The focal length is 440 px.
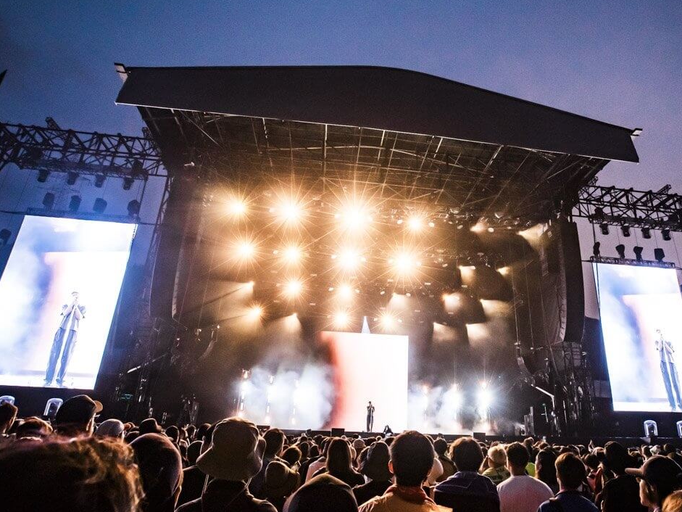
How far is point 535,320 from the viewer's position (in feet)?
53.0

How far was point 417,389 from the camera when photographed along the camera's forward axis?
830 inches

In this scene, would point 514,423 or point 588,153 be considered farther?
point 514,423

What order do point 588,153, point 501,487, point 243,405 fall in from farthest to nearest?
point 243,405 → point 588,153 → point 501,487

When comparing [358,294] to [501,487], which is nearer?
[501,487]

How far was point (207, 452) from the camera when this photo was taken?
231 cm

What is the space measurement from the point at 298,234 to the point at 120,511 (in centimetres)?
1697

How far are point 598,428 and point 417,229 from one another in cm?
1034

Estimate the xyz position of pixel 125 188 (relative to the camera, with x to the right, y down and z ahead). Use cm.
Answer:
(-755, -248, 1684)

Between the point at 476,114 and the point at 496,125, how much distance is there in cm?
61

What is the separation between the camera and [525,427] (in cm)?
1749

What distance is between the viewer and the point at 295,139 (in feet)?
47.8

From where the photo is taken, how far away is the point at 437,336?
21.0 m

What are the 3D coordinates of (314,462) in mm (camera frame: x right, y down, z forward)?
(-239, 2087, 4642)

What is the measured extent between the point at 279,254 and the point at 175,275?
5.59 metres

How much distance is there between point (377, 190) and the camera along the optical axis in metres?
16.5

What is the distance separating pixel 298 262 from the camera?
18.9 metres

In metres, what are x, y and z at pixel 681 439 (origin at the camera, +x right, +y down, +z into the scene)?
(11.80, 6.35, 13.96)

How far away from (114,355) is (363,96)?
471 inches

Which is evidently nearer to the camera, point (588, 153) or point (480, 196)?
point (588, 153)

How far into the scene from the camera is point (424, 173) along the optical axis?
49.2 feet

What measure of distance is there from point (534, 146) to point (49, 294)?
610 inches

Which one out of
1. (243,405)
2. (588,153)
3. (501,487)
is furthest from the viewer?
(243,405)
